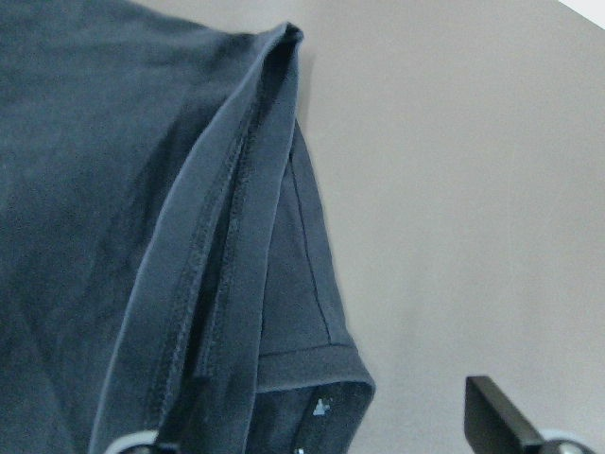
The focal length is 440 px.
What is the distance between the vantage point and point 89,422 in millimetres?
170

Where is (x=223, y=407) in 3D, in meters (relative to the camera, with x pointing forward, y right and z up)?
(0.166, -0.030, -0.069)

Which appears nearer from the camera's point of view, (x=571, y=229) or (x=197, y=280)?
(x=197, y=280)

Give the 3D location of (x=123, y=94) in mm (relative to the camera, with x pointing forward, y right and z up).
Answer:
(228, -94, 69)

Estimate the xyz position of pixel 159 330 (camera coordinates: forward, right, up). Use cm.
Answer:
(16.6, -5.5, -4.0)

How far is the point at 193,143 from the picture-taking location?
0.738ft

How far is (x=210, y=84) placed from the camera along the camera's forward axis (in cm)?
24.3

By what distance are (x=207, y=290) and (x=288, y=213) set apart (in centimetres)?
6.0

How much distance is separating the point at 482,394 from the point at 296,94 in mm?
180

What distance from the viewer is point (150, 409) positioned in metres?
0.155

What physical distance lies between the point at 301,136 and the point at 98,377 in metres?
0.153

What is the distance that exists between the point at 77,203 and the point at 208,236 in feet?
0.212

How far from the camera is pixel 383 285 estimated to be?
0.217 m

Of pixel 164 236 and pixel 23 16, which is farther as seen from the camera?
pixel 23 16

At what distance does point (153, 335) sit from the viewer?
0.165 meters

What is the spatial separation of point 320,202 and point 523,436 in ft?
0.477

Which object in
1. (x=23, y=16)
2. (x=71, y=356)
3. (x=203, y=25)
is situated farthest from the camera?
(x=203, y=25)

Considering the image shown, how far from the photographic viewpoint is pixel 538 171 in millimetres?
294

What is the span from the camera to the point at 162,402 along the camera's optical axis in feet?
0.510

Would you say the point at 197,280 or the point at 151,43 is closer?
the point at 197,280

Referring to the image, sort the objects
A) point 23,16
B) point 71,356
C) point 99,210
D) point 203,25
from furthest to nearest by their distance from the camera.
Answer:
point 203,25, point 23,16, point 99,210, point 71,356

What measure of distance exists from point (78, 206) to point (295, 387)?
12.6 centimetres

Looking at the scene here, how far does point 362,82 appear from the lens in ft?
0.926
